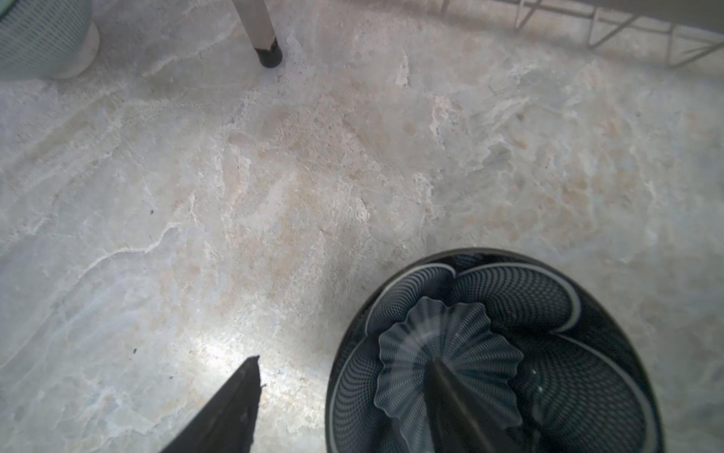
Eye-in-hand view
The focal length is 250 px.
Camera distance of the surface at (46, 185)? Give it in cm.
I'd estimate 17.0 centimetres.
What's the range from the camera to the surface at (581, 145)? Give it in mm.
The depth is 159 millimetres.
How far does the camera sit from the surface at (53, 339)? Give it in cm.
15.7 centimetres or so.
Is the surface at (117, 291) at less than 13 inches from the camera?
yep
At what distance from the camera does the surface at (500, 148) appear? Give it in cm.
The camera is 16.0 centimetres from the surface at (500, 148).
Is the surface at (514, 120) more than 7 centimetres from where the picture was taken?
yep
